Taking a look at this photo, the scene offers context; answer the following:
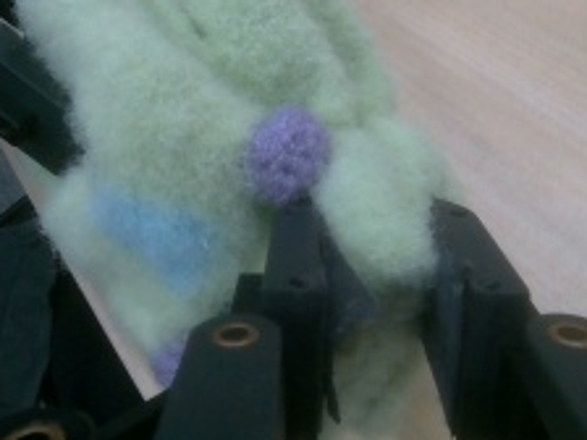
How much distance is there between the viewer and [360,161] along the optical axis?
0.09m

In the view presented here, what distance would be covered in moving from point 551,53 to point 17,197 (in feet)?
4.34

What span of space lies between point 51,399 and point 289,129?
0.26m

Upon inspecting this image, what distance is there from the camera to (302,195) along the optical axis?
8.8cm

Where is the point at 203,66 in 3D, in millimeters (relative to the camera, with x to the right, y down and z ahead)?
(-15, -25, 92)

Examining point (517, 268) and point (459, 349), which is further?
point (517, 268)

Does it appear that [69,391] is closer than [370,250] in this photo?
No

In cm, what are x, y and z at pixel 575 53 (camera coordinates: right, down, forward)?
(8.4, -4.9, 16.4)

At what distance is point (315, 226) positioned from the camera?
0.08 meters

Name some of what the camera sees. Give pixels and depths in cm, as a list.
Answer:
- purple bobble (289,150): 8.5 cm

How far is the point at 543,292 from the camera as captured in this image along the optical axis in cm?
14.0

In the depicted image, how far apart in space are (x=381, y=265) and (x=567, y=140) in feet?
0.33

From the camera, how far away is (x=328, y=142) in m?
0.09

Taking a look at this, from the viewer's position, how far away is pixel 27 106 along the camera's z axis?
122mm

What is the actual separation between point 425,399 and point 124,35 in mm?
106

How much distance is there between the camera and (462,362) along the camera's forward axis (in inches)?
2.87

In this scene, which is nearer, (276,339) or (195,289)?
(276,339)

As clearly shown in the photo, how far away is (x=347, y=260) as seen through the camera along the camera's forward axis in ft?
0.28
